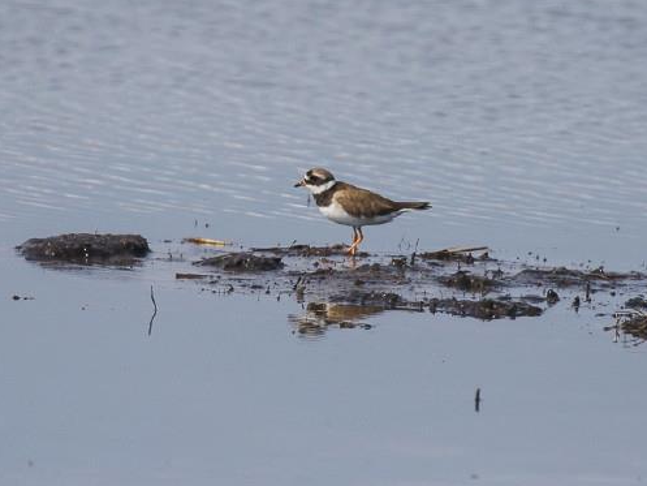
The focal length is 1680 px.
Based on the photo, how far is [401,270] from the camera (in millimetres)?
14949

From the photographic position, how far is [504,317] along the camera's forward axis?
44.3 ft

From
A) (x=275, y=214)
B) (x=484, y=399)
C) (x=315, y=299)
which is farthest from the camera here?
(x=275, y=214)

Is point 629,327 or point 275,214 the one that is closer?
point 629,327

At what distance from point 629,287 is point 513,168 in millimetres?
4894

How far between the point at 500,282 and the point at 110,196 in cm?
482

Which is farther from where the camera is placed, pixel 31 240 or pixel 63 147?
pixel 63 147

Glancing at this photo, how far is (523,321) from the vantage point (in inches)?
529

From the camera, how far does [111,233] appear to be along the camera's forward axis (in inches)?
616

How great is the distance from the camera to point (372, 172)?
18714mm

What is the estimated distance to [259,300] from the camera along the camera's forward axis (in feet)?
45.3

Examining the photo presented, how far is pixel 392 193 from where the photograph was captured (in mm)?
17778

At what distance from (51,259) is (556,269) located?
4.49 m

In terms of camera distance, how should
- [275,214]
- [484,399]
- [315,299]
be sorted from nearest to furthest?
[484,399], [315,299], [275,214]

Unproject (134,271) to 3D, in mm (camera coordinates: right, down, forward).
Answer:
(-1644, 249, 14588)

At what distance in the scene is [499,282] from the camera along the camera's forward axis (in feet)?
47.8

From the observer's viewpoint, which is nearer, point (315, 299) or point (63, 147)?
point (315, 299)

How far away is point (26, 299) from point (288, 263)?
2.78m

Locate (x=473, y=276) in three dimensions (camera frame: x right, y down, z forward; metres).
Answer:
(1.29, 0.29, 14.54)

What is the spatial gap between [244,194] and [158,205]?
1067 mm

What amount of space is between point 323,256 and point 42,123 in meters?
6.28

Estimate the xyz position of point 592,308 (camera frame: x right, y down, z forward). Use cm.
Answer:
(222, 54, 1389)

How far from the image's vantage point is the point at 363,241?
16.8m
